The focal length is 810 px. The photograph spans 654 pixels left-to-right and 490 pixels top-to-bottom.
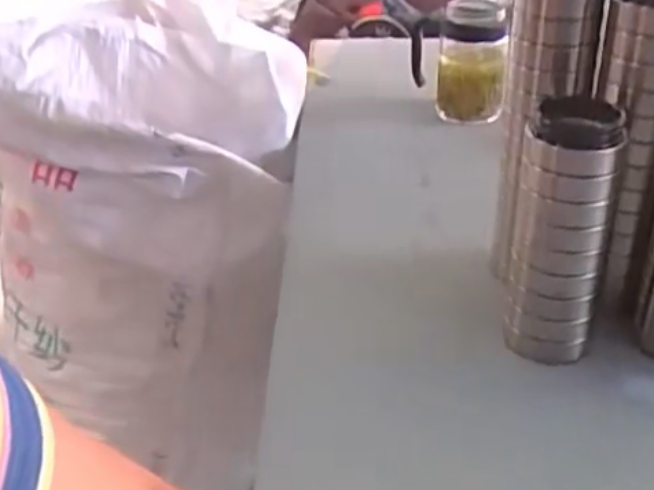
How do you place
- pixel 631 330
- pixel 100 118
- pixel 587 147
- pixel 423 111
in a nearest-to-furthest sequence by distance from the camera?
pixel 587 147 → pixel 631 330 → pixel 100 118 → pixel 423 111

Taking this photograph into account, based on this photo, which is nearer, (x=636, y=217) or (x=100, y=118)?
(x=636, y=217)

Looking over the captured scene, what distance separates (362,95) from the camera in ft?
3.596

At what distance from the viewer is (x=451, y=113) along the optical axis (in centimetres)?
100.6

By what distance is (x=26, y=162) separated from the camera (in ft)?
3.018

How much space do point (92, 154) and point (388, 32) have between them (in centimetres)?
59.6

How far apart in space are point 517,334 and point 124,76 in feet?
1.863

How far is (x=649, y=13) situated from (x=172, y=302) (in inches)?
24.30

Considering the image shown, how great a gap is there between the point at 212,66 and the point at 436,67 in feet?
0.888

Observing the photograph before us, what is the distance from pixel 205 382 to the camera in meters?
0.985

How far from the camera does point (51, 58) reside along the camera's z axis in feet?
2.923

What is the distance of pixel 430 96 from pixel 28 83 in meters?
0.477

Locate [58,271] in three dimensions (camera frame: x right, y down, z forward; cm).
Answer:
(-32.6, 3.1, 99.7)

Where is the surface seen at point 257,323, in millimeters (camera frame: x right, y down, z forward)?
(-81, 90, 950)

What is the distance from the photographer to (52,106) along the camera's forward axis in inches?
34.18

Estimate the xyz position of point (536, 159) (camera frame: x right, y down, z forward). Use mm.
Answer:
(142, -58, 545)

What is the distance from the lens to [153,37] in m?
0.931

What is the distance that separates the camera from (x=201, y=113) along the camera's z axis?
972 millimetres

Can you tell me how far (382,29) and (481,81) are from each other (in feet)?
1.240

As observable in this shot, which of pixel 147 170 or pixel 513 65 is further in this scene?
pixel 147 170

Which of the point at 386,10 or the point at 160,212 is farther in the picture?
the point at 386,10

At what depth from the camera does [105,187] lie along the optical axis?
2.977 ft

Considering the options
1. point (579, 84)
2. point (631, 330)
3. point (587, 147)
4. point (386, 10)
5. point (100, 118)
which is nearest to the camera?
point (587, 147)
